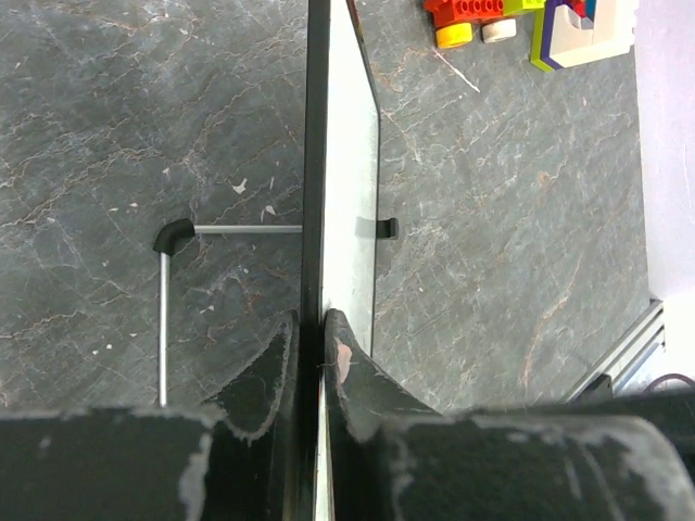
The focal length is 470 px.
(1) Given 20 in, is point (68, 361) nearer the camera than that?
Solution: Yes
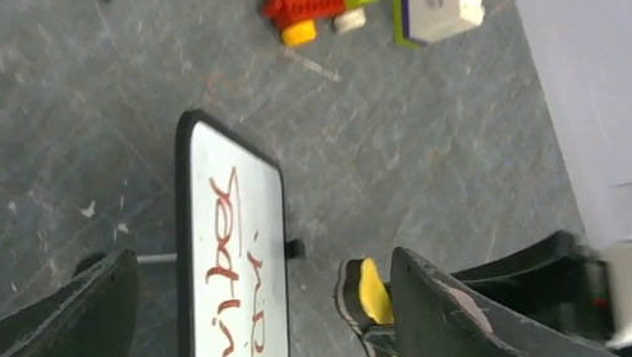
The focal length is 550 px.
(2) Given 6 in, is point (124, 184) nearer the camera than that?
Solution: No
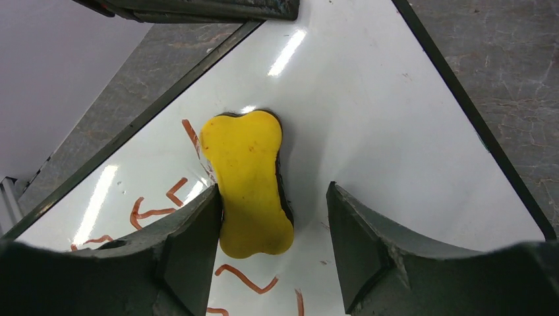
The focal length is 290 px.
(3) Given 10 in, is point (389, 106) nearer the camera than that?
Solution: Yes
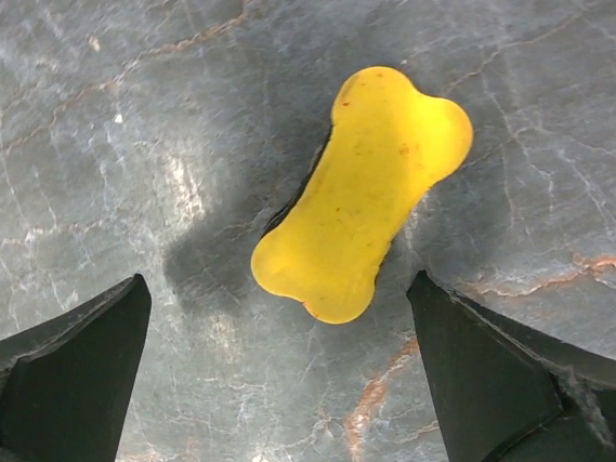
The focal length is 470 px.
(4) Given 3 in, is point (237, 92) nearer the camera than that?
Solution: No
